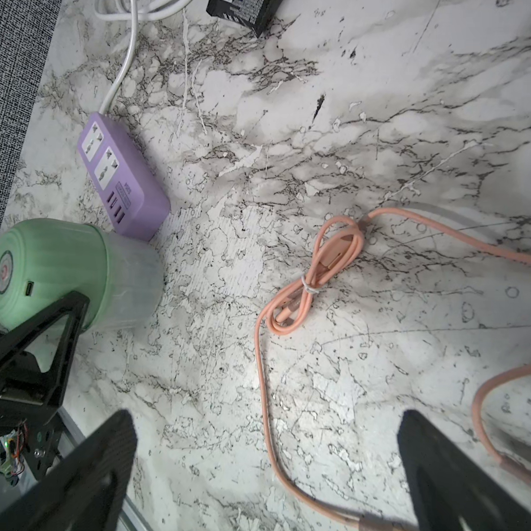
the lilac rectangular power strip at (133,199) fingertip range = 0.255 metres.
